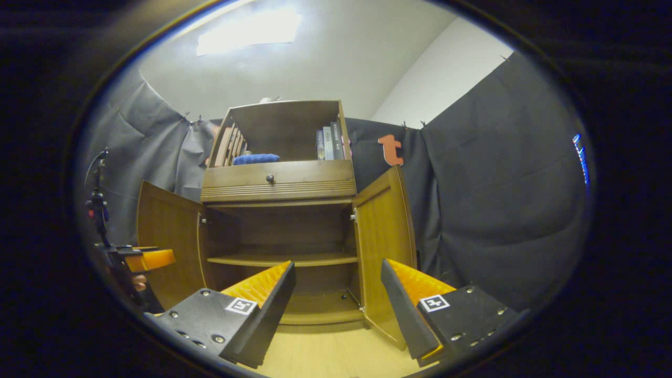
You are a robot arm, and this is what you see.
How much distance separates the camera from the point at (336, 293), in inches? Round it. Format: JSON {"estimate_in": 31}
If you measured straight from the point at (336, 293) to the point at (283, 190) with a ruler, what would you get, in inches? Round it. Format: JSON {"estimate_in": 28}
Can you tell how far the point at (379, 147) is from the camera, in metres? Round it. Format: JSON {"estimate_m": 1.14}
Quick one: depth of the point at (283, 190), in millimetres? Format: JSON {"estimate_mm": 514}
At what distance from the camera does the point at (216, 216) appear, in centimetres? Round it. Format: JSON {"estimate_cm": 54}
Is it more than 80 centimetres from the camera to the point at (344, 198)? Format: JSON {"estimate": false}
